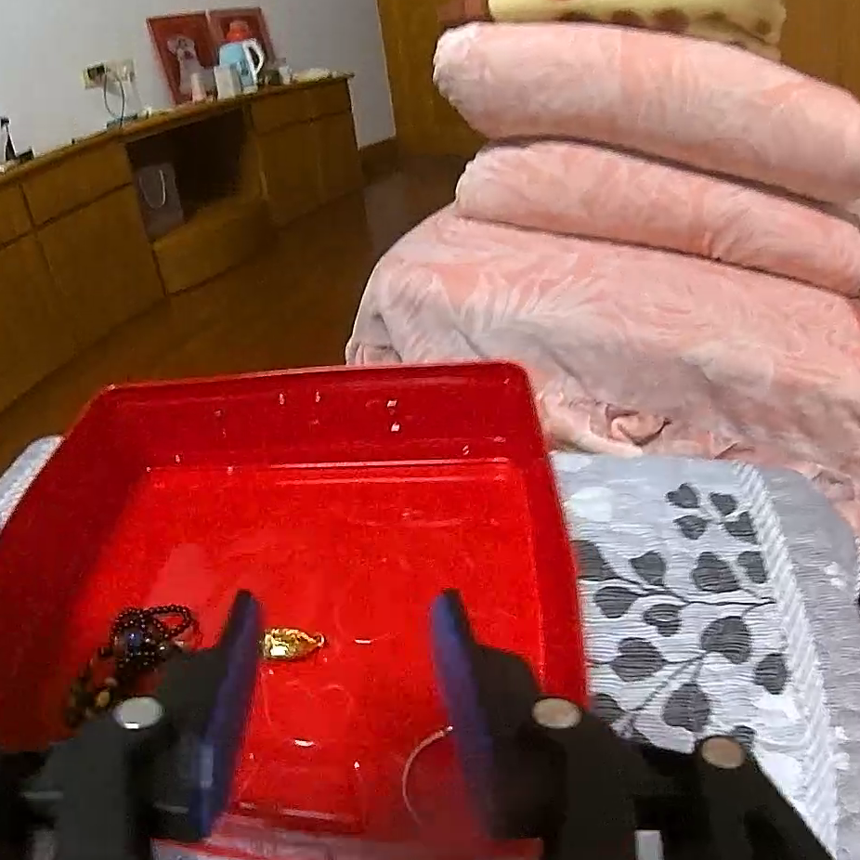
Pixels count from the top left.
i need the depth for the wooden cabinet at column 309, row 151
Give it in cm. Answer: 218.6 centimeters
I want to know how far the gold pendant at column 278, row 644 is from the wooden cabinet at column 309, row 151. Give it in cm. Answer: 242.2 centimeters
